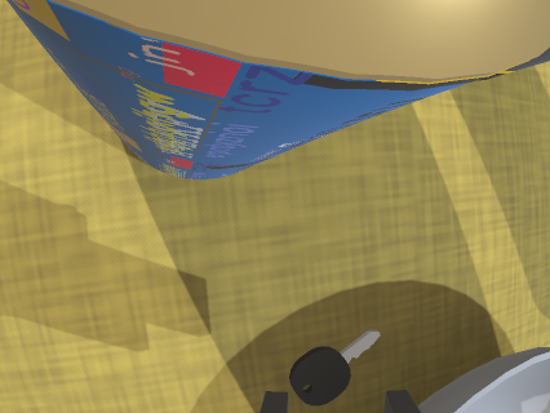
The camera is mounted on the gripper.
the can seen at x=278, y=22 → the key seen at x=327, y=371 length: 14.7cm.
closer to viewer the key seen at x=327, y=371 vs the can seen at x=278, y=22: The can.
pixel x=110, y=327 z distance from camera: 12.7cm.
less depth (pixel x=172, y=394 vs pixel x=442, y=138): Pixel x=172, y=394.
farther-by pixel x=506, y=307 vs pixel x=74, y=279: 4.9cm.
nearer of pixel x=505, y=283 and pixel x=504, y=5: Pixel x=504, y=5.
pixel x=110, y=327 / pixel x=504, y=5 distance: 14.1cm.
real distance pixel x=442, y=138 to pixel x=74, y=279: 15.7cm.
